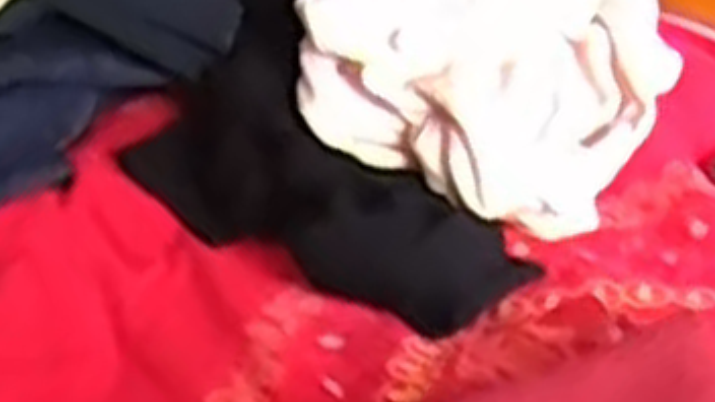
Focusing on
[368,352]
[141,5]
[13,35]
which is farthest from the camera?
[141,5]

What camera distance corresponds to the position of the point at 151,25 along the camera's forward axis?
0.848 metres

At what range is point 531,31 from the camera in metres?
0.764

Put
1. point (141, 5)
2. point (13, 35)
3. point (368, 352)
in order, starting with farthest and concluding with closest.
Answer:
point (141, 5) → point (13, 35) → point (368, 352)

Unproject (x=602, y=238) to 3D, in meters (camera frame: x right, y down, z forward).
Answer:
(0.113, 0.018, 0.744)

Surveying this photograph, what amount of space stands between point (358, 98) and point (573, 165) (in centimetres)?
10.8

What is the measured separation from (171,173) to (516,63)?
0.593ft

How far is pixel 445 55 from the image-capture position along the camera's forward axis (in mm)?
752

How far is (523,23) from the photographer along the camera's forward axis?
764 millimetres

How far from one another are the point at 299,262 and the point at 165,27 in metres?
0.184

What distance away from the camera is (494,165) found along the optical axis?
2.453 feet

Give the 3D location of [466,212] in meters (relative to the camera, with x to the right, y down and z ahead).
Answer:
(0.050, 0.005, 0.747)

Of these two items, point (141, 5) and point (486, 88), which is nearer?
point (486, 88)

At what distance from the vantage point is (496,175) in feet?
2.453

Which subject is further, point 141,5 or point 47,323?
point 141,5

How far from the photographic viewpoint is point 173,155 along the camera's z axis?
810 mm

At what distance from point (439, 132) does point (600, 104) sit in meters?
0.085

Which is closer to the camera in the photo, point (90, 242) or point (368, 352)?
point (368, 352)

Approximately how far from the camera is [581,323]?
683mm

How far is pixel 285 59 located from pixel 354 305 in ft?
0.435

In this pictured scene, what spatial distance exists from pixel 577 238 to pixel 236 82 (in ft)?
0.600

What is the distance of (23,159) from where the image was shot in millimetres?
795

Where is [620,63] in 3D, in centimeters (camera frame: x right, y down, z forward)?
(12.9, -6.7, 78.2)
